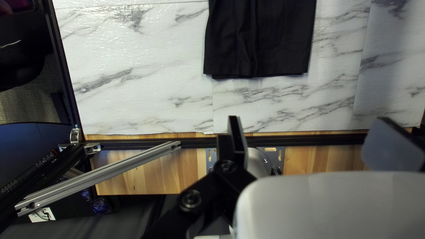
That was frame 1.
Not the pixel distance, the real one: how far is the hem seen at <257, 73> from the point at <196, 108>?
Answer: ~0.150 meters
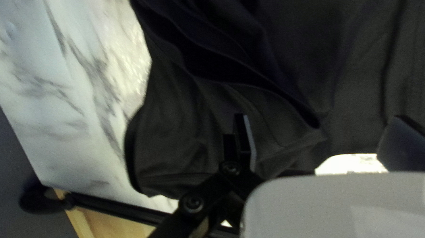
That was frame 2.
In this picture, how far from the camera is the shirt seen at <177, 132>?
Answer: ~0.239 meters
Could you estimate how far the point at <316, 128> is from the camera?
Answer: ~0.184 meters
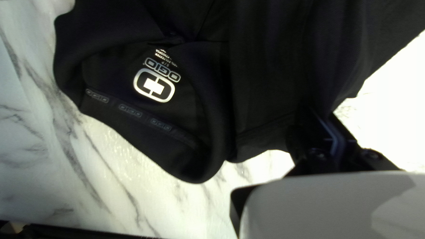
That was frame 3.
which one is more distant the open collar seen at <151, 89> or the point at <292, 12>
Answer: the open collar seen at <151, 89>
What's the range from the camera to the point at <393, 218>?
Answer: ~0.064 meters
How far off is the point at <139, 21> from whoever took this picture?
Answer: ~0.190 meters
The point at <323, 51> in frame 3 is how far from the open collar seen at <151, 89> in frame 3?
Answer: ~0.153 meters
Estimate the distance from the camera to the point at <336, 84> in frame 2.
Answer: ~0.186 meters
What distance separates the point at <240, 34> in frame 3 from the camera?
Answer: ~0.172 meters
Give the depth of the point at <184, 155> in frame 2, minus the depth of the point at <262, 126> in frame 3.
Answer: 0.066 meters
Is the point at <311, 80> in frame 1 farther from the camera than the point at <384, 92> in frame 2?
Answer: yes
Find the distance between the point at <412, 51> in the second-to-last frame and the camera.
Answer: ~0.164 meters
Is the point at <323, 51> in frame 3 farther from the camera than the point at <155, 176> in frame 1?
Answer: no
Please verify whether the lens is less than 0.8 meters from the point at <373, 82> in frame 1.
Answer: yes
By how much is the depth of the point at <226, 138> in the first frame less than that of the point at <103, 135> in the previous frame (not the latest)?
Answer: 0.180 meters
